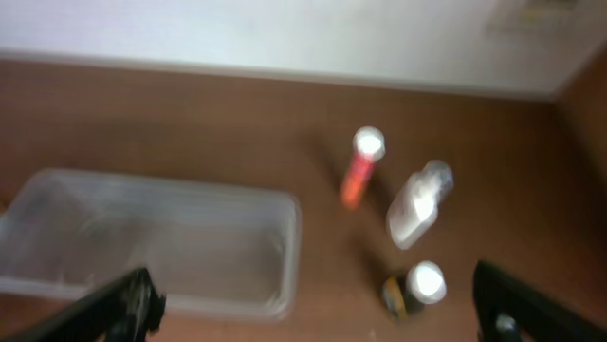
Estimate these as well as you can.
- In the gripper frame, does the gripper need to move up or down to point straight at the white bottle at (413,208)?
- It's down.
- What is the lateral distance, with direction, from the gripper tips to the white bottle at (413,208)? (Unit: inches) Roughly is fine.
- That's 5 in right.
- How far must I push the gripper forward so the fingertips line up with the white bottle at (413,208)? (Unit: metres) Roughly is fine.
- About 0.25 m, forward only.
